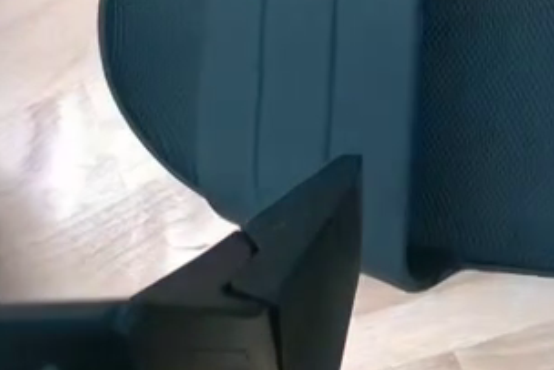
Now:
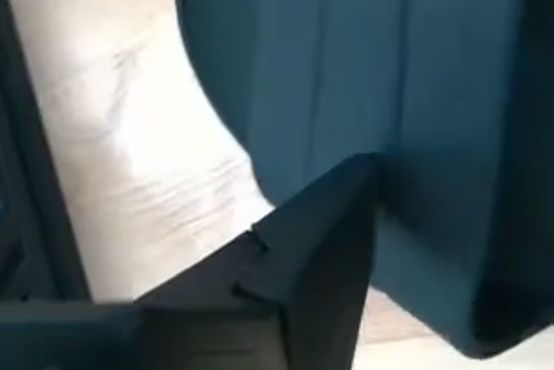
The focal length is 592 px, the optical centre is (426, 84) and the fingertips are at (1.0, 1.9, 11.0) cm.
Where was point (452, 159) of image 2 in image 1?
[375, 159]
